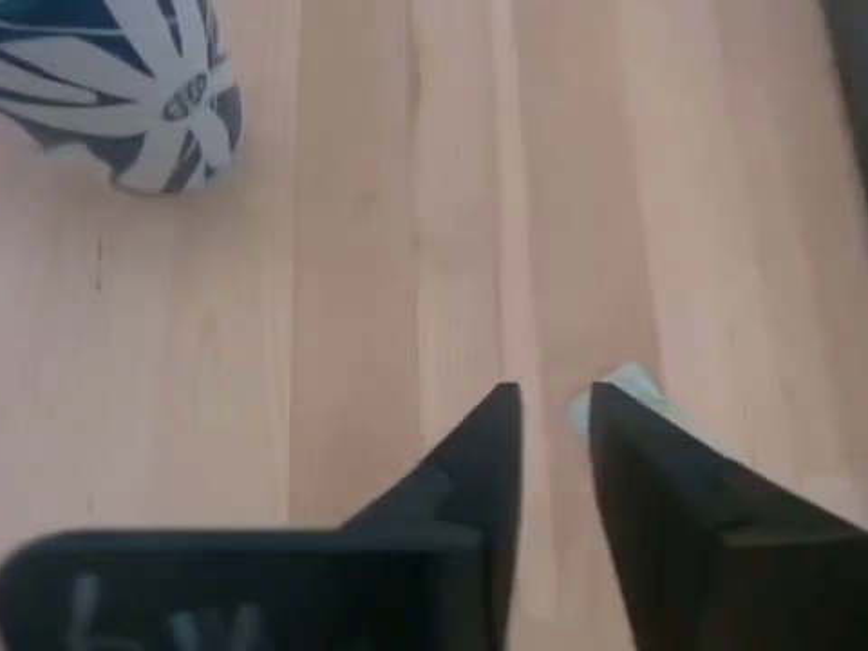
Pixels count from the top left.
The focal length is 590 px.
Quick one: depth of the blue-and-white flowered mug? A rough figure will do.
6 inches
Compared with the jaws, is the blue-and-white flowered mug on the left or the right?
left
